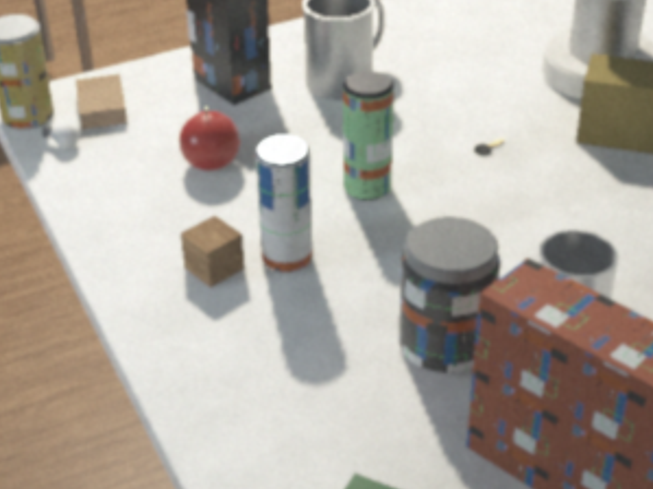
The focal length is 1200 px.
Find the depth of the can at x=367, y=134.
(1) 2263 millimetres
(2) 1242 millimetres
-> 2
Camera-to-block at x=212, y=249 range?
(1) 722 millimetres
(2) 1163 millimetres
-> 2
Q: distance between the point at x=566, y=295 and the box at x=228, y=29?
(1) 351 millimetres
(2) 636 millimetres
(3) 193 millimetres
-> 2
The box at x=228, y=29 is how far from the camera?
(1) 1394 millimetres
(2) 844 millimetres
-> 1
